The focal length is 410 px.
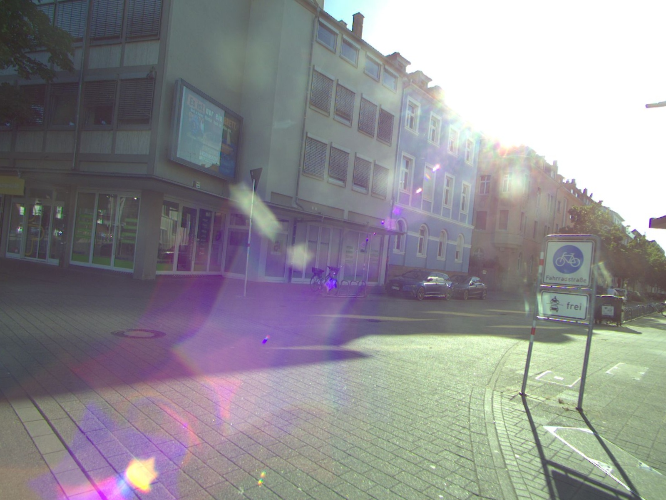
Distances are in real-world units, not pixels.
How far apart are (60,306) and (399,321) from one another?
8545mm

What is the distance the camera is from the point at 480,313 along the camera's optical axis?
58.8ft

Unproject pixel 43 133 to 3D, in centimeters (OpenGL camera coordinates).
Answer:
(-1132, 435, -1660)

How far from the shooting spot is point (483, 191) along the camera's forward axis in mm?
41864

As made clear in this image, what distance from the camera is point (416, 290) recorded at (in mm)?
19984

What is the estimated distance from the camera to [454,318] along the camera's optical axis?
15003 millimetres

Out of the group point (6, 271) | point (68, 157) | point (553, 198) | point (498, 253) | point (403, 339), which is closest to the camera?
point (403, 339)

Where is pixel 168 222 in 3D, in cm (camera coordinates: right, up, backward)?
(-686, 111, -1746)

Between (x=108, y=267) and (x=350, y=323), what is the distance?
31.5 ft

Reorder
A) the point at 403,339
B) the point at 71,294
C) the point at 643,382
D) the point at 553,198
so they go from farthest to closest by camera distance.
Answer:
the point at 553,198 → the point at 71,294 → the point at 403,339 → the point at 643,382

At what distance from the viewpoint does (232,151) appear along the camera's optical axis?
1779 cm

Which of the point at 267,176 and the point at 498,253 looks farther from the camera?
the point at 498,253

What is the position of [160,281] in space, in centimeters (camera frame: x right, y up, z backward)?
(-595, -107, -1441)

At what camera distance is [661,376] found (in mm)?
7456

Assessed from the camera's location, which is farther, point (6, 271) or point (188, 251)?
point (188, 251)

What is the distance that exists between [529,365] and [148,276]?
12415 mm

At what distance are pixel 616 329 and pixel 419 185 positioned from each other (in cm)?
1420

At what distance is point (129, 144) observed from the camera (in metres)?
15.0

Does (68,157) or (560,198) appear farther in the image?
(560,198)

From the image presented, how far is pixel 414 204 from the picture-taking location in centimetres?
2672

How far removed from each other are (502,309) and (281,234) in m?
12.0

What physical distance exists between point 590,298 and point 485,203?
38.7m

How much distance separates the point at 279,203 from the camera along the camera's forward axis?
1876 centimetres
